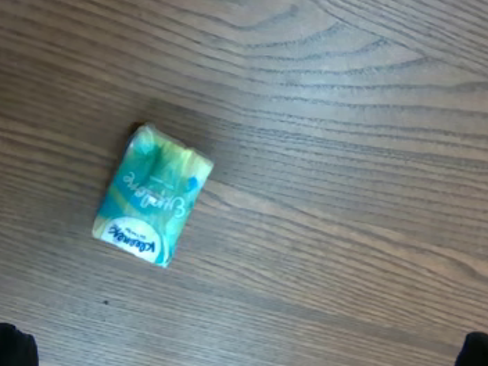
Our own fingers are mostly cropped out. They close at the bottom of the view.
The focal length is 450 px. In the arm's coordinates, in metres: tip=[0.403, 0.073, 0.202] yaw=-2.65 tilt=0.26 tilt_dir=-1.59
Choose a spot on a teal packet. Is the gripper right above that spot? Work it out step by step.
Teal packet: pixel (162, 172)
Going straight down, the gripper lands at: (201, 180)
Error right in the image ≈ -0.022 m
Error up in the image ≈ 0.005 m
Image right, in the arm's axes = (cos(yaw), sin(yaw)) = (cos(-2.65), sin(-2.65)) = (-0.882, -0.472)
Image up, in the arm's axes = (-sin(yaw), cos(yaw)) = (0.472, -0.882)
Move = error right × image right + error up × image up = -0.022 × (-0.882, -0.472) + 0.005 × (0.472, -0.882) = (0.022, 0.006) m
Goal = tip + move = (0.403, 0.073) + (0.022, 0.006) = (0.425, 0.079) m
Distance to move = √(0.022² + 0.006²) = 0.023 m
Lined up (within 0.02 m)? 0.023 ≥ 0.02, so no
